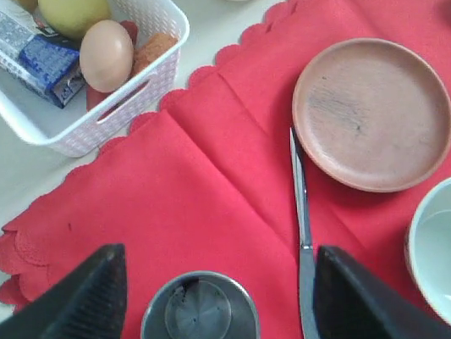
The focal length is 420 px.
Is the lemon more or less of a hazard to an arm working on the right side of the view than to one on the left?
less
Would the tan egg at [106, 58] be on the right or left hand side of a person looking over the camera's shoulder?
left
